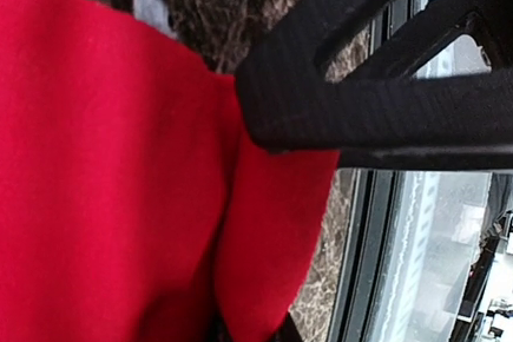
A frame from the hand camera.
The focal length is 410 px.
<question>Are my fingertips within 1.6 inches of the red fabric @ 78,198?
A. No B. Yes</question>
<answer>A</answer>
